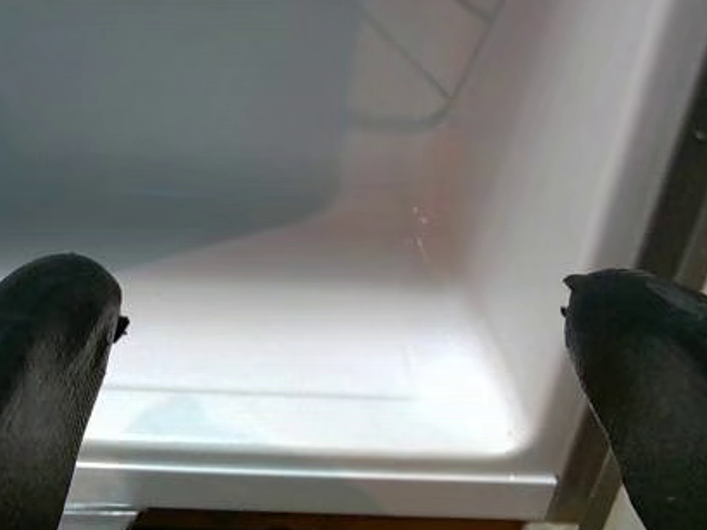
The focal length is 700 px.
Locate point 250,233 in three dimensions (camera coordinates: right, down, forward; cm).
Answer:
(-6.1, -1.8, 39.9)

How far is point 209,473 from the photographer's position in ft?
0.86

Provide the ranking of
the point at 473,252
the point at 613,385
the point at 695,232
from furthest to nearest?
the point at 473,252 > the point at 695,232 > the point at 613,385

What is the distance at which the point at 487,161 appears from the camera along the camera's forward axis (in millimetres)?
339

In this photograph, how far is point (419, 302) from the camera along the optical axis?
1.170 feet

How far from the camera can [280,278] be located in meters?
0.37

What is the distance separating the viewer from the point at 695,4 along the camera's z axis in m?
0.18

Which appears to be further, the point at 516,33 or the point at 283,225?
the point at 283,225

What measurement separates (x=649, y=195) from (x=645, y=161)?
1.1 centimetres

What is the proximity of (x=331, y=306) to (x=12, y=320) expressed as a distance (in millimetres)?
280

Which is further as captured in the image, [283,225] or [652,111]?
[283,225]

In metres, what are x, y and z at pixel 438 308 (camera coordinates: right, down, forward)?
(0.041, 0.021, 0.354)

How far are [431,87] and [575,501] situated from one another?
0.769 feet

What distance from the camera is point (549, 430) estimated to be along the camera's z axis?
0.27 meters

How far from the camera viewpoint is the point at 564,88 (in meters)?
0.25

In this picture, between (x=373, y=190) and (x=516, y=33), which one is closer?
(x=516, y=33)

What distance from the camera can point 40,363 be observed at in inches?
2.77

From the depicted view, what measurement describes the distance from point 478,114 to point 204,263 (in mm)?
163

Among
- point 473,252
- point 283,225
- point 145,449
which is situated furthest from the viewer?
point 283,225

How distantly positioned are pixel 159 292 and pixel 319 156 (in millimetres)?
133

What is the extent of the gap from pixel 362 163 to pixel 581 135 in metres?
0.20

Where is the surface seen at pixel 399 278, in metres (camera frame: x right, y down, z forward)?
(0.023, 0.007, 0.375)

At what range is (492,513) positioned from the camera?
0.915ft
